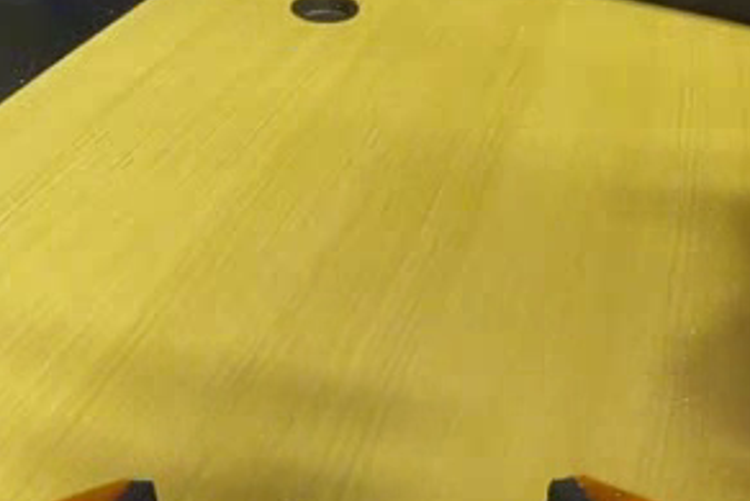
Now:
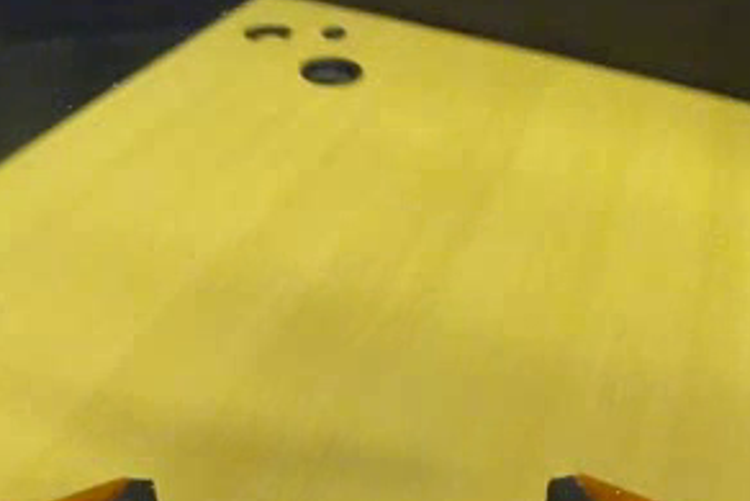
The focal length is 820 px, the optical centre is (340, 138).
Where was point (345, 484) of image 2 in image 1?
[386, 463]
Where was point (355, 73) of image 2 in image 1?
[350, 9]
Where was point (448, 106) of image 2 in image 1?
[449, 41]
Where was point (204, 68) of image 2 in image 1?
[188, 11]
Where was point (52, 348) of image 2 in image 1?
[41, 323]
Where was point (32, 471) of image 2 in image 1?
[26, 463]
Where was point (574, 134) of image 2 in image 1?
[589, 70]
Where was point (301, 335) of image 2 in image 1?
[320, 295]
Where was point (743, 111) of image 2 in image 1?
out of view
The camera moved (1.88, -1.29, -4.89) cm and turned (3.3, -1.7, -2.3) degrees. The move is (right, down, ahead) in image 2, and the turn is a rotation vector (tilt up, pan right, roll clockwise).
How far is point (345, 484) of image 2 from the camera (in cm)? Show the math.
In image 1: (386, 463)
Lens distortion: too large to triangulate
Depth by eye ~ 34.8 cm
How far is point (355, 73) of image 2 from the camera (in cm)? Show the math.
In image 1: (350, 9)
Lens distortion: too large to triangulate
Depth by eye ~ 72.7 cm
